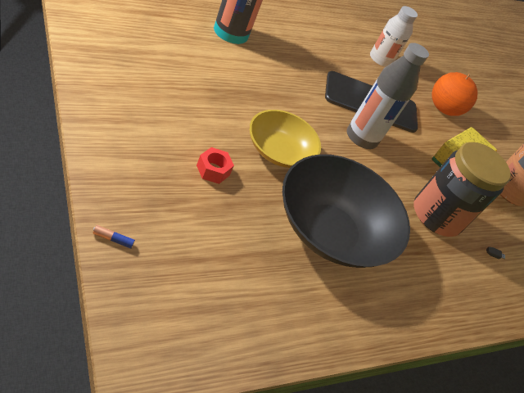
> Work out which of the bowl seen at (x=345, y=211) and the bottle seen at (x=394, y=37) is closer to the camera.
I'd say the bowl.
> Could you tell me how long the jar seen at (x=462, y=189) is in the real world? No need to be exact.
Approximately 13 cm.
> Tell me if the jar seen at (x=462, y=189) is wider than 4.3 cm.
yes
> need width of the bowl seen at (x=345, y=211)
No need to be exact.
Something like 17 cm.
